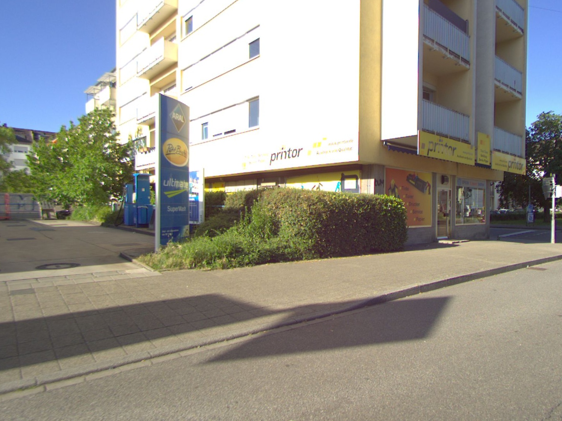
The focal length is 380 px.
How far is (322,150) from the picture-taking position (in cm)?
1364

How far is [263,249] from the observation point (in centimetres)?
924

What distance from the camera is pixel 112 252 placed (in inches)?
404

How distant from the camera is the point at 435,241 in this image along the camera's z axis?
50.9 ft

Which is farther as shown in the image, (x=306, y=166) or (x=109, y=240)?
(x=306, y=166)

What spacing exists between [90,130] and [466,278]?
25083 millimetres

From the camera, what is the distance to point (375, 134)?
12.8 m

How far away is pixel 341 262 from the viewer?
9326 mm

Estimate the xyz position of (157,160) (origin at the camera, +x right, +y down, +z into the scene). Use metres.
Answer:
(-3.01, -1.18, 9.57)

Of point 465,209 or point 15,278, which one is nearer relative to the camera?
point 15,278

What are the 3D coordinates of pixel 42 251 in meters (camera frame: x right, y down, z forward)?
(-6.18, 1.03, 10.38)

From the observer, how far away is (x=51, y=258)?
9.33 meters

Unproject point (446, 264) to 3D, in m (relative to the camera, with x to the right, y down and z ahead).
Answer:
(4.13, 1.31, 9.26)

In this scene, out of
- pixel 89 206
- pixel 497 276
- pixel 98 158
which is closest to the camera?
pixel 497 276

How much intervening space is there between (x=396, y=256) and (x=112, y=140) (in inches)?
1025

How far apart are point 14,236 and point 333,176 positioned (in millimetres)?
11786

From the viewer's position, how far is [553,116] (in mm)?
37578

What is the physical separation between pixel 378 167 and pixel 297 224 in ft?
15.9

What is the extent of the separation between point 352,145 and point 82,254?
8.39 metres

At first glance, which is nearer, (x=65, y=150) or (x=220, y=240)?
(x=220, y=240)

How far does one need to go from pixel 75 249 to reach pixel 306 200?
6.39 m

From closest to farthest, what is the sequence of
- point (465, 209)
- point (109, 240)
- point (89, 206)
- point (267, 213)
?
point (267, 213) → point (109, 240) → point (465, 209) → point (89, 206)

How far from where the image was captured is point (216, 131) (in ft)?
65.2
